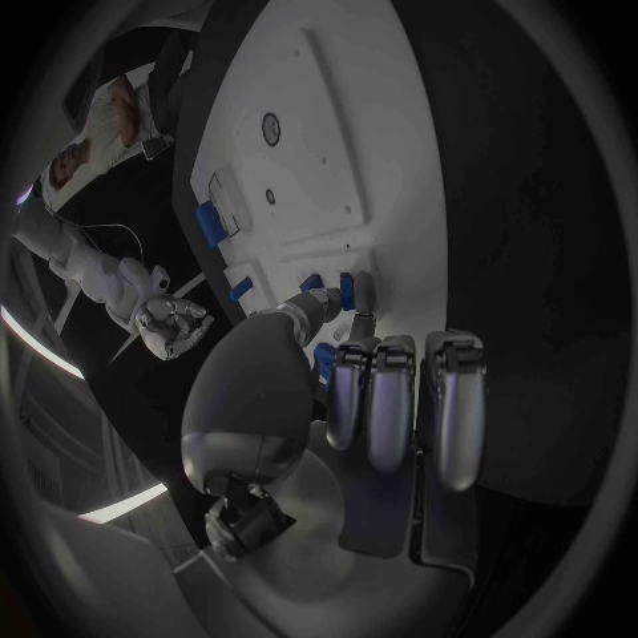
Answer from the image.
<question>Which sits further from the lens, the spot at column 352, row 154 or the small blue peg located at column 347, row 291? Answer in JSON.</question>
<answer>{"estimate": "small blue peg located at column 347, row 291"}</answer>
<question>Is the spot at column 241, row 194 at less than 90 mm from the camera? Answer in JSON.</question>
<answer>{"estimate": false}</answer>
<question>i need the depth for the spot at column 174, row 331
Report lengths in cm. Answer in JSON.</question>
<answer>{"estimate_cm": 30.2}</answer>
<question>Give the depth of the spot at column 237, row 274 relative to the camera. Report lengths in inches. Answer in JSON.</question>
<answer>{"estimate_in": 12.0}</answer>
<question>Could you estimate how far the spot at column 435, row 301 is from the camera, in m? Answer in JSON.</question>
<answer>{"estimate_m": 0.116}</answer>
